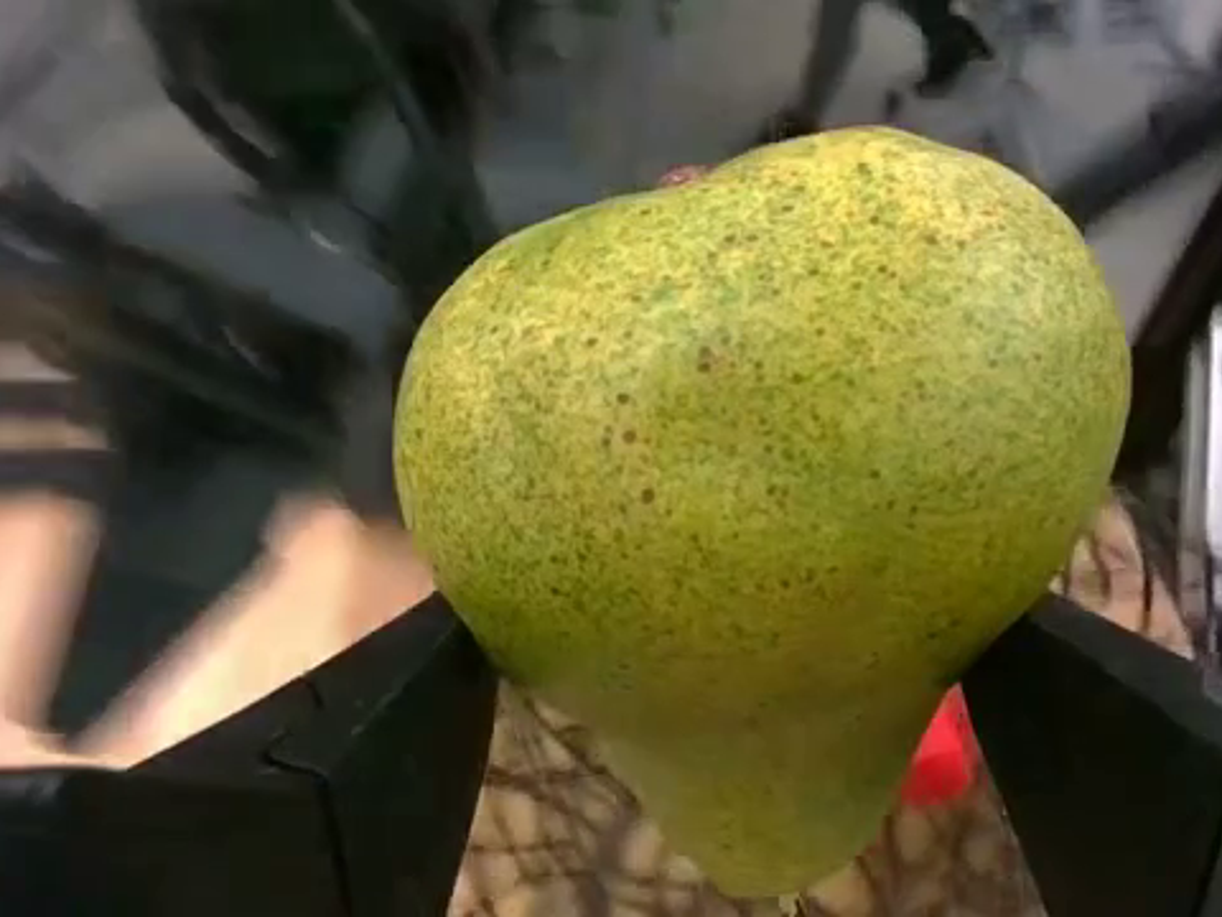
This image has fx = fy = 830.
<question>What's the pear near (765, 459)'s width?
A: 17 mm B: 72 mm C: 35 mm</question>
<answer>B</answer>
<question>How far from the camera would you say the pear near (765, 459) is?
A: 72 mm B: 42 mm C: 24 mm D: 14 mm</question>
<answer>A</answer>
